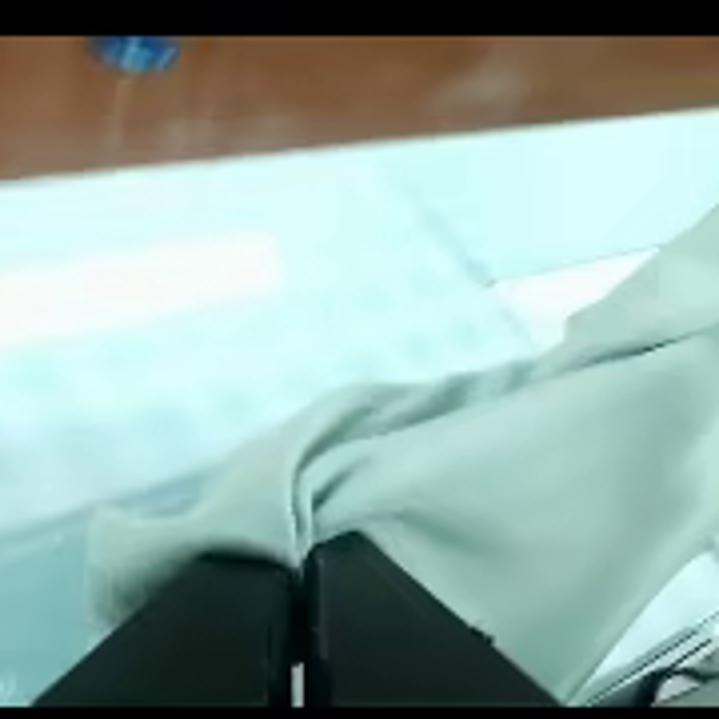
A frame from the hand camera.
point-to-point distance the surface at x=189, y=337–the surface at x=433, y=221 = 0.398 m
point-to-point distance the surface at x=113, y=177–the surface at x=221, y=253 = 0.140 m
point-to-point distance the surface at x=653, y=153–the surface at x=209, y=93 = 0.730 m
